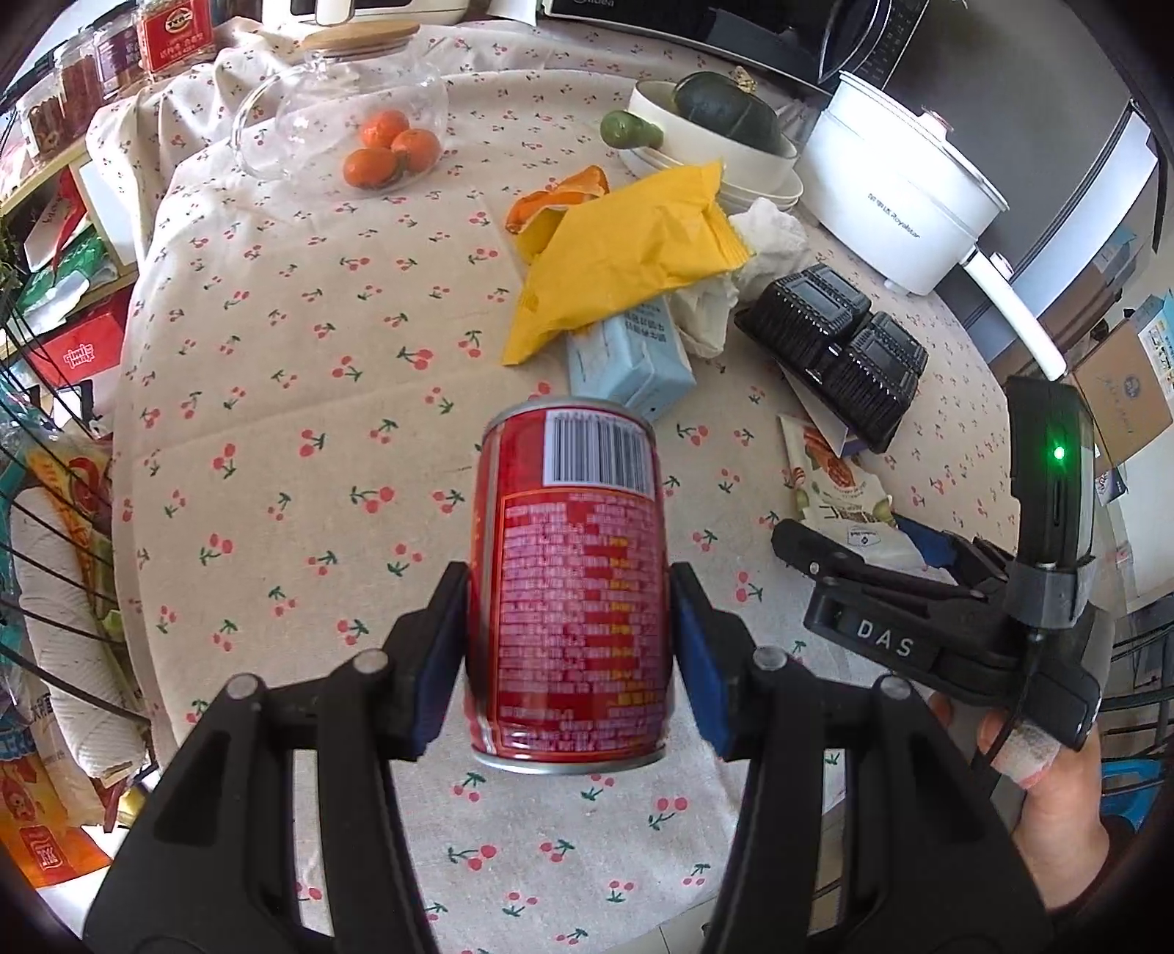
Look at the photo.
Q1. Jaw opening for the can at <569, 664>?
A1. 4.5 cm.

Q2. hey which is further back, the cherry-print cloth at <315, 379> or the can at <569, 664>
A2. The cherry-print cloth.

